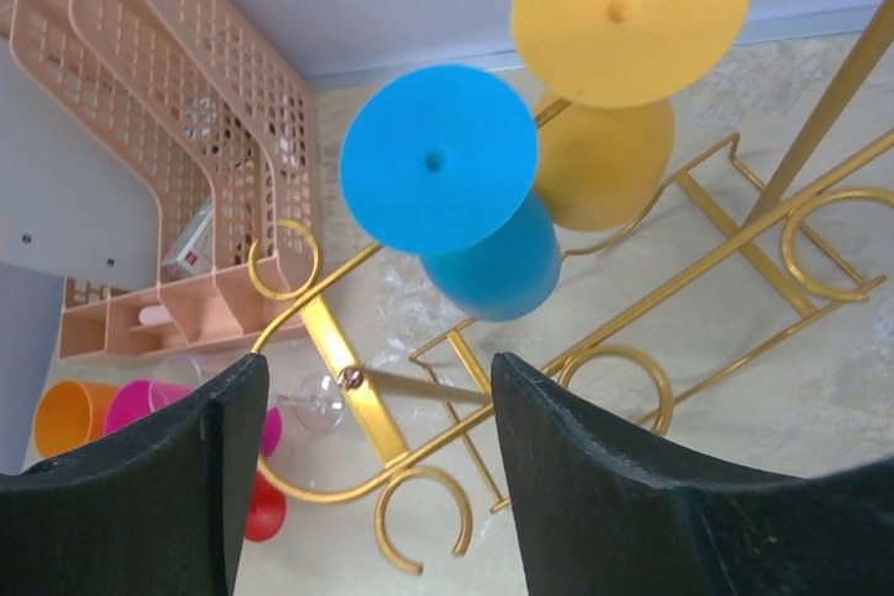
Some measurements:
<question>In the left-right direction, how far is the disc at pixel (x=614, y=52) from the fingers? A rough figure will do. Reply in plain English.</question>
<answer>Measured sideways from the fingers, the position of the disc at pixel (x=614, y=52) is 8 cm to the right.</answer>
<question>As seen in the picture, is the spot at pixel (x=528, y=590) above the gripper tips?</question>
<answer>No.</answer>
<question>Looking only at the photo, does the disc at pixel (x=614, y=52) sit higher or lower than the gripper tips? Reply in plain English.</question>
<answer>In the photo, the disc at pixel (x=614, y=52) appears higher than the gripper tips.</answer>
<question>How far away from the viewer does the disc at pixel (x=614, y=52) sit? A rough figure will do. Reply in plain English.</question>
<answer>From where the picture was taken, the disc at pixel (x=614, y=52) is about 18 cm away.</answer>
